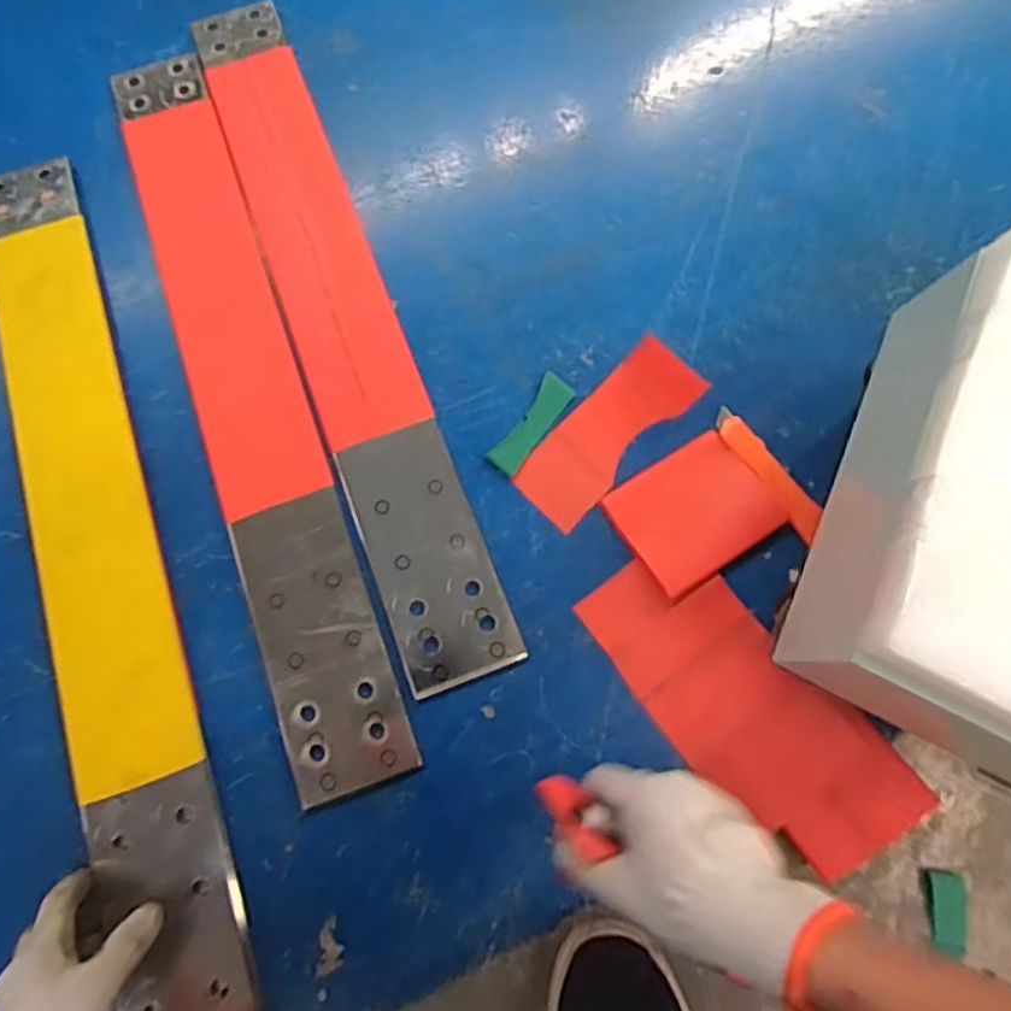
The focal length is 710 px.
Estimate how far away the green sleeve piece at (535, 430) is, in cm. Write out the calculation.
Edge pixels: (564, 380), (498, 471)
Physical size ~ 10.0 cm
Size in the image = sqrt((564 - 498)**2 + (471 - 380)**2) = 112 px
Distance from the camera = focal length * physical size / size in the image = 710 * 10.0 / 112 = 63.4 cm
